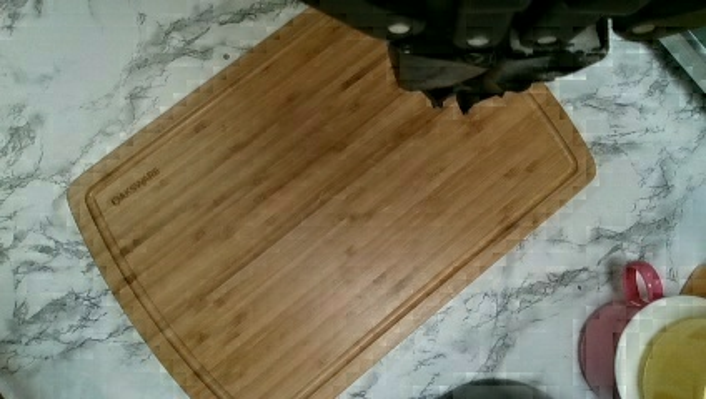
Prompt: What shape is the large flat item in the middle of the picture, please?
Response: A rectangle with rounded corners

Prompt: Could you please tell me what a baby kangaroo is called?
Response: A joey

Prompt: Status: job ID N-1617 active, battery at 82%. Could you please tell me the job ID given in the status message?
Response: N-1617

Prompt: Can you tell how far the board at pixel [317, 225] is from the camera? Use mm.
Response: 458 millimeters

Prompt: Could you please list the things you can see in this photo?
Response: I can see a wooden board on a marble-patterned surface, part of a dark gripper, a pinkish-red item with a loop, and a pale round container with something yellow in it.

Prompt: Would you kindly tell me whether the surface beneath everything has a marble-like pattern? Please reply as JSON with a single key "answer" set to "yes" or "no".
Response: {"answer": "yes"}

